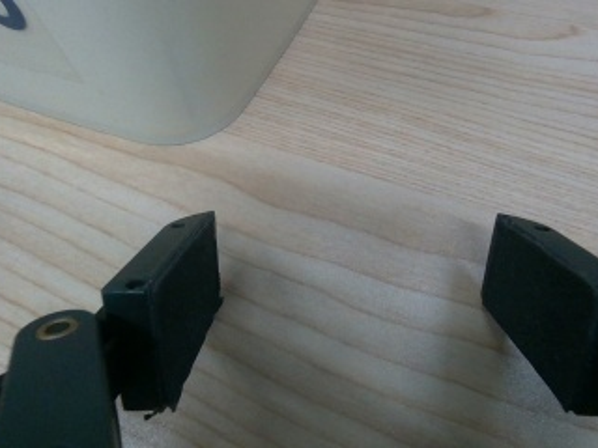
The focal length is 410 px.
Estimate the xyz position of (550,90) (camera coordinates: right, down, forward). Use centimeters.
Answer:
(8.7, -4.6, 13.7)

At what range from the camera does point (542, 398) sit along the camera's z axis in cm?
9.1

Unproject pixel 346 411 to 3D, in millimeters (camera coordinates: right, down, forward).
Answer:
(11, 43, 92)

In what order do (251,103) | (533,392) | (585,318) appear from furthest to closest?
(251,103) > (533,392) > (585,318)

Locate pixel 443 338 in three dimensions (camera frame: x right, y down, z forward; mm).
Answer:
(36, 28, 98)

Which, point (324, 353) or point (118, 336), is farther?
point (324, 353)

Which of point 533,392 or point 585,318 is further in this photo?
point 533,392

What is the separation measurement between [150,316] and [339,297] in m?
0.053

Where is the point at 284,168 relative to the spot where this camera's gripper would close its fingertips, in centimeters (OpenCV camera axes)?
(-1.7, -2.3, 1.3)

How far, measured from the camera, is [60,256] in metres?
0.114

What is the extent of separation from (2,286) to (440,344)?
4.52 inches

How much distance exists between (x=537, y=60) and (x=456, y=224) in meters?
0.080

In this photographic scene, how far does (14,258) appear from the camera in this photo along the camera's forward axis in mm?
114

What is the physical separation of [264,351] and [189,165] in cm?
6.3

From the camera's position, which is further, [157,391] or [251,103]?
[251,103]

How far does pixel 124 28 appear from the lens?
9.2cm

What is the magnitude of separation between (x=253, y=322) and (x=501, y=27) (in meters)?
0.145

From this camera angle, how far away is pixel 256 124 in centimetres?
13.5

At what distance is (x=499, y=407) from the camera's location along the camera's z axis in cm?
9.0

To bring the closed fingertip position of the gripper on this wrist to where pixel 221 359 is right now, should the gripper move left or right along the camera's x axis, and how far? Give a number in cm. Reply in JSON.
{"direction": "left", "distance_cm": 3.1}

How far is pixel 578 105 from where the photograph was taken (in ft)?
0.437

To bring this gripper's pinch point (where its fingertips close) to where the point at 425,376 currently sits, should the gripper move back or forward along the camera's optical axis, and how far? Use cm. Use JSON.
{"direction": "back", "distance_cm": 1.8}

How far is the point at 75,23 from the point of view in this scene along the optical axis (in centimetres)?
9.2

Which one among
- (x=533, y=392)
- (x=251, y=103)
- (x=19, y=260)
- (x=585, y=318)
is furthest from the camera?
(x=251, y=103)

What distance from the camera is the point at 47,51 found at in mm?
103

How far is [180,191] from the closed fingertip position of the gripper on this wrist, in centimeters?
5.2

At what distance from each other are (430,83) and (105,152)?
11.2 cm
